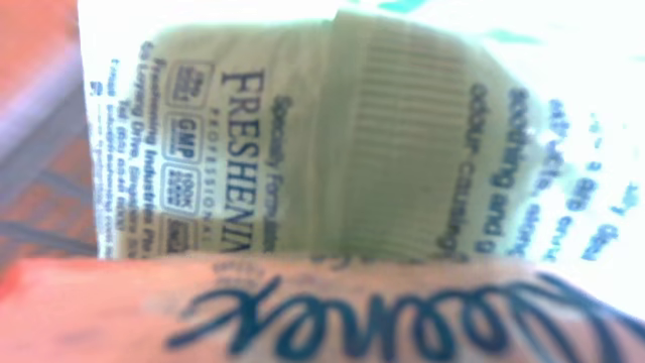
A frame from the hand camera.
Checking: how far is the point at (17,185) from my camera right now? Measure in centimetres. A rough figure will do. The camera is 19 centimetres from the point at (17,185).
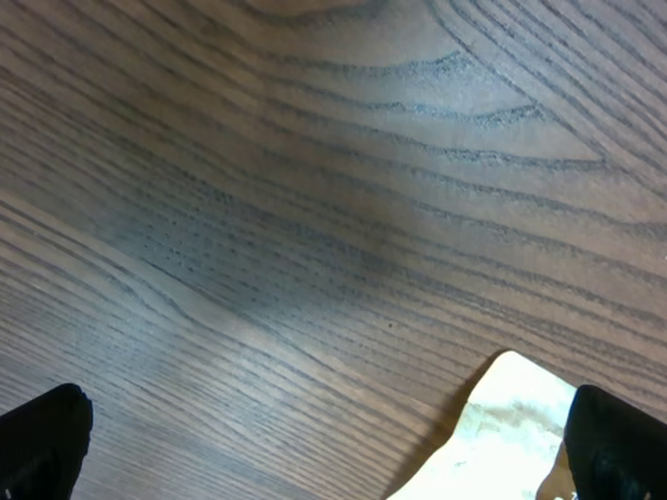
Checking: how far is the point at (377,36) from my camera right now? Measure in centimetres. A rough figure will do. The camera is 14 centimetres from the point at (377,36).
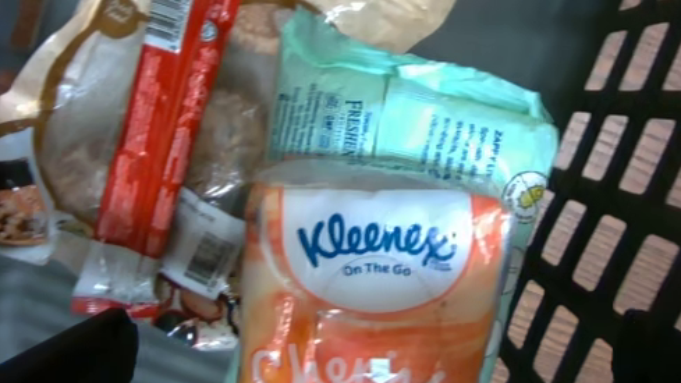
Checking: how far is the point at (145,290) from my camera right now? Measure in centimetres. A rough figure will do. The camera is 20 centimetres from the point at (145,290).
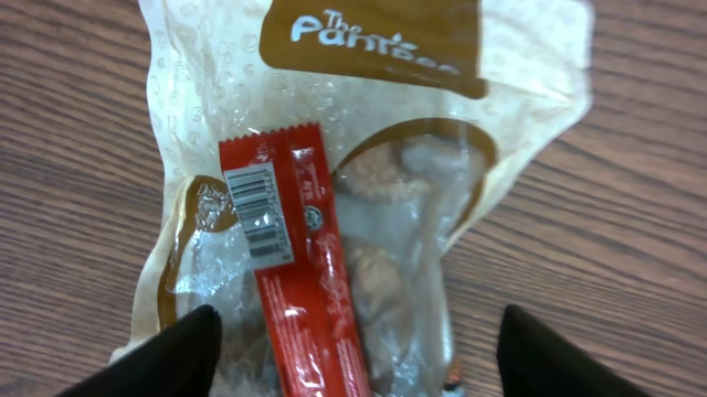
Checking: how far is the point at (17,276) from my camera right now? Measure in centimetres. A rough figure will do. The camera is 14 centimetres from the point at (17,276).
